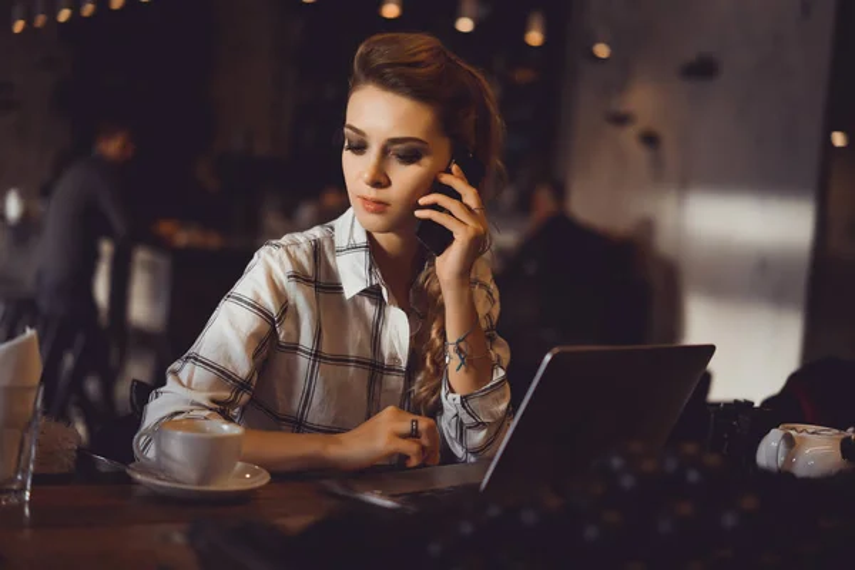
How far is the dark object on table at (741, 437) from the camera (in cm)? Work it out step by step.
Edge pixels: (708, 424), (777, 424)
Physical size ≈ 10.6 cm
Apparent size = 777 - 708 = 69 px
Focal length ≈ 1130 px
Distance from the camera = focal length * physical size / apparent size = 1130 * 10.6 / 69 = 173.6 cm
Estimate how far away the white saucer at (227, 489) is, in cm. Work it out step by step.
Edge pixels: (128, 475), (270, 475)
Physical size ≈ 17.0 cm
Apparent size = 270 - 128 = 142 px
Distance from the camera = focal length * physical size / apparent size = 1130 * 17.0 / 142 = 135.3 cm
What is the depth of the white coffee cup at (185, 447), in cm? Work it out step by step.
Edge pixels: (141, 458), (240, 458)
Physical size ≈ 11.8 cm
Apparent size = 240 - 141 = 99 px
Distance from the camera = focal length * physical size / apparent size = 1130 * 11.8 / 99 = 134.7 cm
